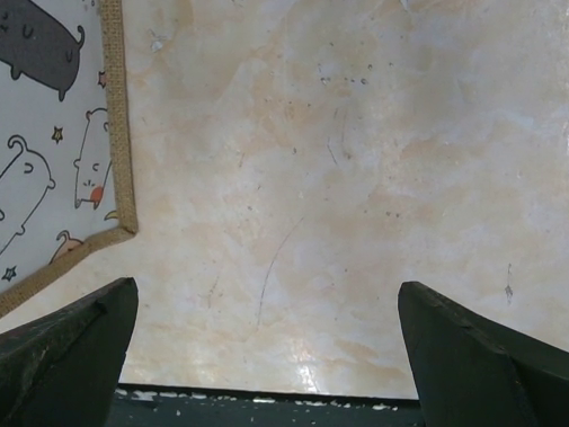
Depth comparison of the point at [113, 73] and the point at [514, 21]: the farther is the point at [113, 73].
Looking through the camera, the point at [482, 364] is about 90 mm away.
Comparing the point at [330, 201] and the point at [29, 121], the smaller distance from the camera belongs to the point at [29, 121].
